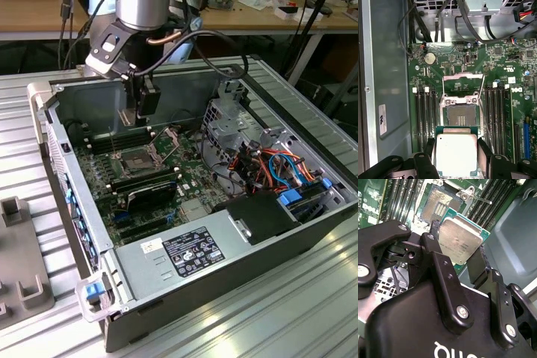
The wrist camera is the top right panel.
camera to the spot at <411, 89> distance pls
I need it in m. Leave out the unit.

0.263

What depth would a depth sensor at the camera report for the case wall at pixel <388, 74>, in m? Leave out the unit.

0.170

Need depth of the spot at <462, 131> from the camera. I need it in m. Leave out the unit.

0.151

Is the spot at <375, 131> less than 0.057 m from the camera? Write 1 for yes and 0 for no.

0

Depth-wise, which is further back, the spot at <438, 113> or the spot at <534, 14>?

spot at <438, 113>

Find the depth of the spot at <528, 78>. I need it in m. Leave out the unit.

0.263

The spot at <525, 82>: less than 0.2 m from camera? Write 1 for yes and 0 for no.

0

